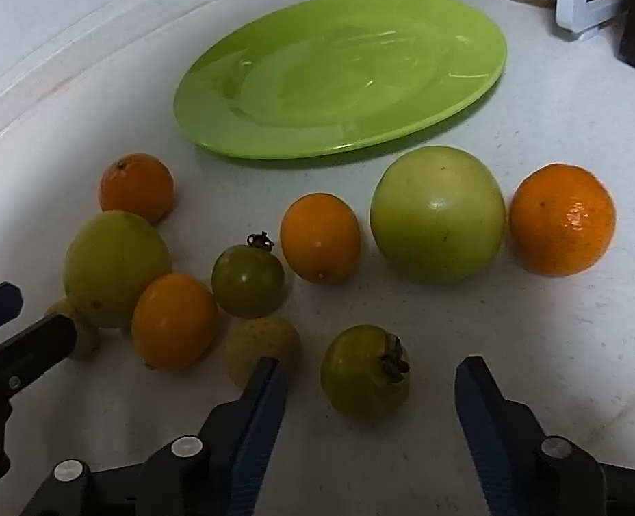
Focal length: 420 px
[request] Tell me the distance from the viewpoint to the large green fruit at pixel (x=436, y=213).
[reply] About 13 cm.
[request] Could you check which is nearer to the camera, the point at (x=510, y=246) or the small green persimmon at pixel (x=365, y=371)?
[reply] The small green persimmon at pixel (x=365, y=371).
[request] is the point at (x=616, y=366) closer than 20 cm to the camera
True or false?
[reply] True.
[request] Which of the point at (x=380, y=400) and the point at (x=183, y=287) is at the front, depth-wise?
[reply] The point at (x=380, y=400).
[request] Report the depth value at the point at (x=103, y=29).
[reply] About 42 cm.
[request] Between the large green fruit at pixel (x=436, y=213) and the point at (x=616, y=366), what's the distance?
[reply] About 9 cm.
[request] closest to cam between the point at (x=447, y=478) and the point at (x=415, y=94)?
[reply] The point at (x=447, y=478).
